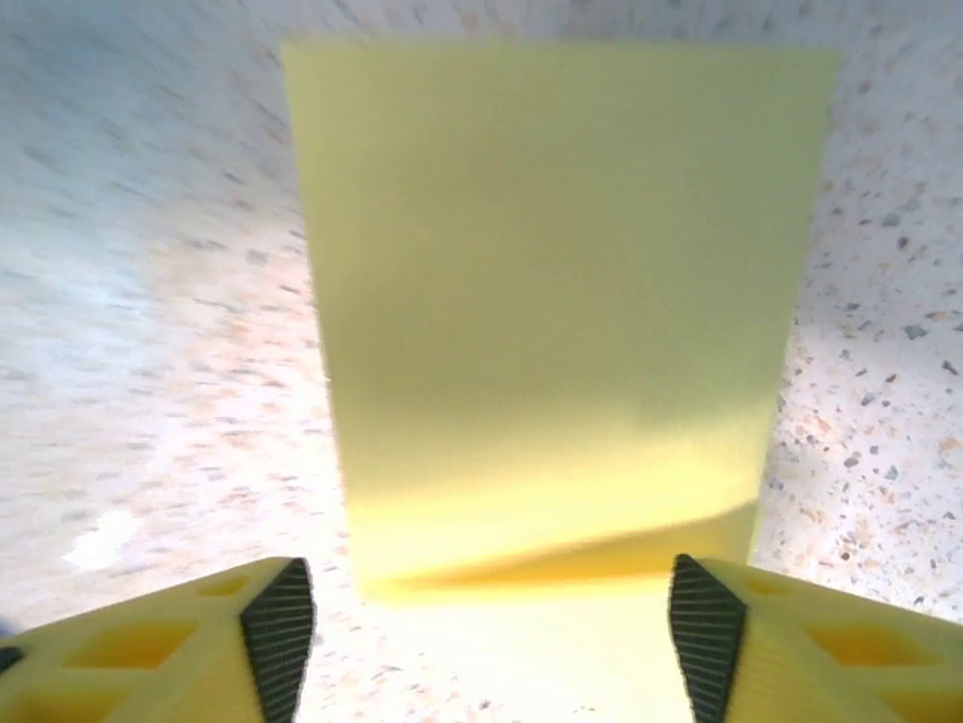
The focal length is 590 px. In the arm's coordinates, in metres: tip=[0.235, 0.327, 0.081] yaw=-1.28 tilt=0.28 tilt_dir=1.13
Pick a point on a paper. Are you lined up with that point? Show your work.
Paper: at (557, 286)
Where the gripper would land: (538, 450)
Gap right in the picture ≈ 0.004 m
Gap up in the picture ≈ 0.041 m
Picture right, in the arm's axes = (cos(yaw), sin(yaw)) = (cos(-1.28), sin(-1.28)) = (0.287, -0.958)
Picture up, in the arm's axes = (-sin(yaw), cos(yaw)) = (0.958, 0.287)
Move = gap right × picture right + gap up × picture up = 0.004 × (0.287, -0.958) + 0.041 × (0.958, 0.287) = (0.040, 0.008) m
Goal = tip + move = (0.235, 0.327) + (0.040, 0.008) = (0.275, 0.335) m
Distance to move = √(0.040² + 0.008²) = 0.041 m
Lined up (within 0.02 m)? 0.041 ≥ 0.02, so no
